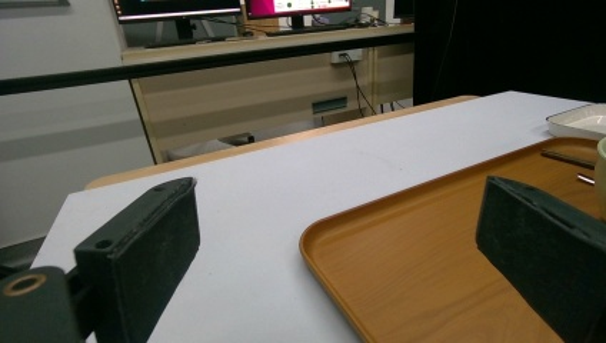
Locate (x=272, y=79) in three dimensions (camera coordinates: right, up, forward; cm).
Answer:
(-14.5, 42.6, 143.3)

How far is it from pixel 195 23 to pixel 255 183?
5.490ft

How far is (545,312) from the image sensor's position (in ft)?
0.24

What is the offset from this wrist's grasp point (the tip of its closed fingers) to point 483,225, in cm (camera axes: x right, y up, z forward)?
(4.5, -0.9, -2.0)

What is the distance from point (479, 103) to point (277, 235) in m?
0.51

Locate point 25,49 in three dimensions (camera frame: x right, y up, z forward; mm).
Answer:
(-929, 407, 1027)

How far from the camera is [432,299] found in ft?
0.62

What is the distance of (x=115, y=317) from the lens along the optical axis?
6.2 centimetres

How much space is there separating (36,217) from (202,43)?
1004mm

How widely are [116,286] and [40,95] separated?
138.5 centimetres

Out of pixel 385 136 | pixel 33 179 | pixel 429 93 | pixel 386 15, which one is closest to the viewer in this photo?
pixel 385 136

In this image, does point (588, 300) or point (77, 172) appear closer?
point (588, 300)

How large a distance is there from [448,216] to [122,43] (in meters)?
1.49

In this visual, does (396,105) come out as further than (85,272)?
Yes

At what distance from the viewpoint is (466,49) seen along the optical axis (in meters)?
1.25

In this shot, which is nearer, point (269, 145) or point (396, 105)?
point (269, 145)

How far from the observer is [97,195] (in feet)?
1.20

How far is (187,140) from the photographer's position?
139.2 cm

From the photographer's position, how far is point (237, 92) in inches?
54.88

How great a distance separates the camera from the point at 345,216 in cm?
26.6

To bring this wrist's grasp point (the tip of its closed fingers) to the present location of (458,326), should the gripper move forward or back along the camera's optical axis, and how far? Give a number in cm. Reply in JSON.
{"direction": "forward", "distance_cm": 5.8}

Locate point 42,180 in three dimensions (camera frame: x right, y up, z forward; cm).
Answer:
(-99.5, -3.6, 116.9)

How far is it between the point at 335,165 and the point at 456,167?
0.459 feet

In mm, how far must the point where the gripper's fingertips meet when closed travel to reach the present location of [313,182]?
239

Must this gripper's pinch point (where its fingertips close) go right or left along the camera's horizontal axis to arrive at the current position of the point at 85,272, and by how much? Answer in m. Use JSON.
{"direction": "left", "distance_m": 0.052}

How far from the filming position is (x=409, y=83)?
5.707ft

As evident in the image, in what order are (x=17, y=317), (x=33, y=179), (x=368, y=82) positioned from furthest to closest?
(x=368, y=82) > (x=33, y=179) > (x=17, y=317)
